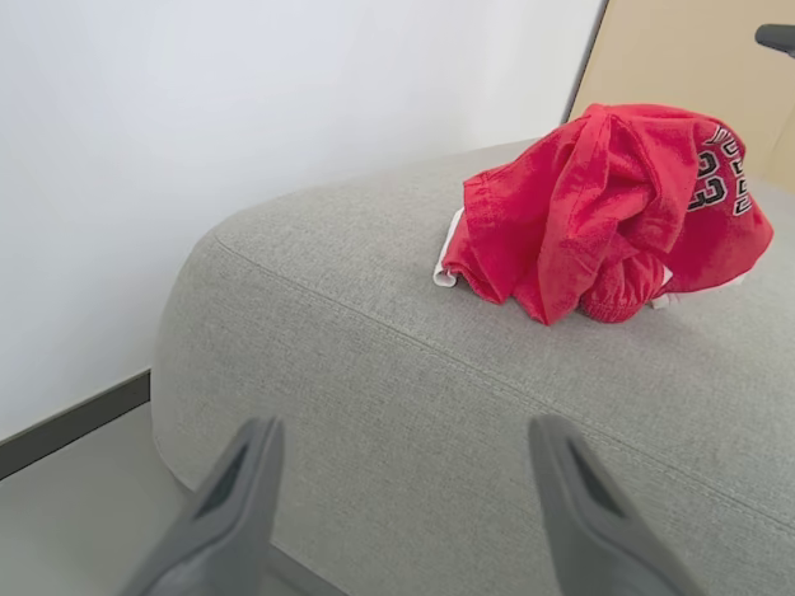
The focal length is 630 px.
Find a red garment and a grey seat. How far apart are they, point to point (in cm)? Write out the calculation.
Red garment: at (618, 207), depth: about 35.1 cm
Grey seat: at (715, 392), depth: about 38.0 cm
Difference across the image: about 12.7 cm
Depth difference = 38.0 - 35.1 = 2.9 cm
Total distance = sqrt(difference across the image^2 + depth difference^2) = sqrt(12.7^2 + 2.9^2) = 13.0 cm
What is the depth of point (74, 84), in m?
0.530
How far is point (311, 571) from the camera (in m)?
0.516
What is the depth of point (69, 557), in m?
0.587
